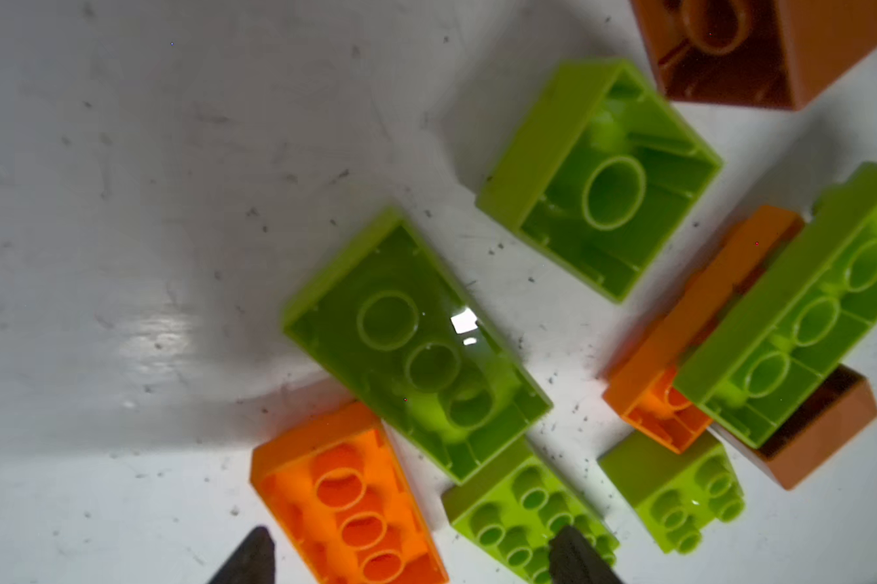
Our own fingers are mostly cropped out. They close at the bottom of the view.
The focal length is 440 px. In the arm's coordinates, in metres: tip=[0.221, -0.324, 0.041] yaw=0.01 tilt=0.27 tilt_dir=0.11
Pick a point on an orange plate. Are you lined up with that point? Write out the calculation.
Orange plate: at (349, 510)
Where the gripper would land: (381, 467)
Gap right in the picture ≈ -0.009 m
Gap up in the picture ≈ -0.010 m
Picture right, in the arm's axes = (cos(yaw), sin(yaw)) = (cos(0.01), sin(0.01)) = (1.000, 0.010)
Picture up, in the arm's axes = (-sin(yaw), cos(yaw)) = (-0.010, 1.000)
Move = gap right × picture right + gap up × picture up = -0.009 × (1.000, 0.010) + (-0.010) × (-0.010, 1.000) = (-0.009, -0.010) m
Goal = tip + move = (0.221, -0.324) + (-0.009, -0.010) = (0.212, -0.334) m
Length of the move = √((-0.009)² + (-0.010)²) = 0.013 m
Lined up (within 0.02 m)? 0.013 < 0.02, so yes
